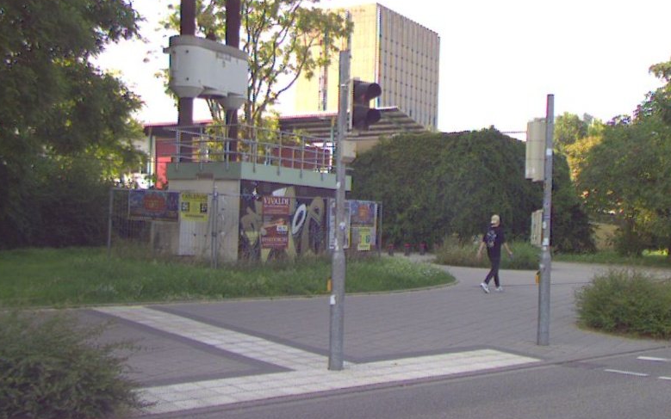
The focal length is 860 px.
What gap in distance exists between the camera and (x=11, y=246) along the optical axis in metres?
25.6

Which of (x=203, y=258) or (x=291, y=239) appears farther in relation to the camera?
(x=291, y=239)

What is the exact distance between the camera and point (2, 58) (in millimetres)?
13691

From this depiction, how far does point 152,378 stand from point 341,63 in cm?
390

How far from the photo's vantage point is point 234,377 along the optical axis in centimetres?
866

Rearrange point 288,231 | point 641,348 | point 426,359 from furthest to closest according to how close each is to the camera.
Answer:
point 288,231 > point 641,348 > point 426,359

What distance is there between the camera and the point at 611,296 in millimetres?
14500

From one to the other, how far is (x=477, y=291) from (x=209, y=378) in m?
11.4

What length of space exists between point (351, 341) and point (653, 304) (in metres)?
5.37

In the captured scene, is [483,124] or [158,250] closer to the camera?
[158,250]

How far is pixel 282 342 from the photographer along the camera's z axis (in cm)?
1107

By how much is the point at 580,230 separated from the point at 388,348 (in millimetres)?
35273

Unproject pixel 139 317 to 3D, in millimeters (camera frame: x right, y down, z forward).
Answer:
(-2884, 1548, 12450)

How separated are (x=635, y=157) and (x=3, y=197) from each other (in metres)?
24.1

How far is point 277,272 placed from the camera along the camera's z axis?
18.2 metres

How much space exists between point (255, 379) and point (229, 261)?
10.6 metres

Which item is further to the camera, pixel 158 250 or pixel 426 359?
pixel 158 250

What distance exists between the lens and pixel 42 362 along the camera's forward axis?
6.62 meters

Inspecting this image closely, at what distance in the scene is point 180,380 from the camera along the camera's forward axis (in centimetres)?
839

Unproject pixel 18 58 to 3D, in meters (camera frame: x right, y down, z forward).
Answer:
(-5.31, -2.42, 14.17)

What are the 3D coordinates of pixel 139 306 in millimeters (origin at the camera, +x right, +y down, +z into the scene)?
(-3171, 1519, 13658)

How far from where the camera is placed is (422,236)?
42.1m

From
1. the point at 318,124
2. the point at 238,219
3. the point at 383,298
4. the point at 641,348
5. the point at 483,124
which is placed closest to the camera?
the point at 641,348
